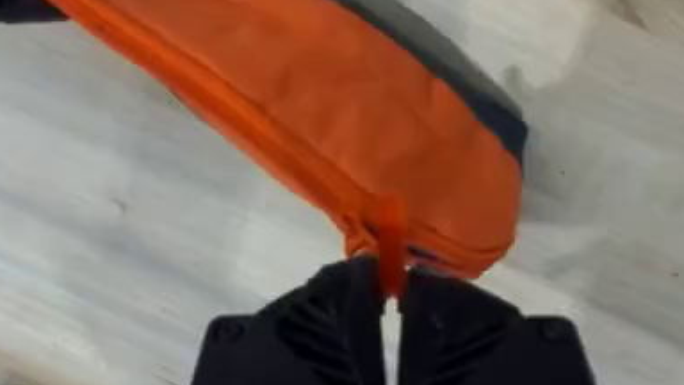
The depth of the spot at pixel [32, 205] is 42.0 centimetres.
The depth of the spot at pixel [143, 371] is 46.0 centimetres.
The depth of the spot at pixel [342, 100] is 23.6 centimetres.
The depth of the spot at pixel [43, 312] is 45.9 centimetres.
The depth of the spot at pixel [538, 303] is 35.3 centimetres.
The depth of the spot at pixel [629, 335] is 34.5 centimetres.
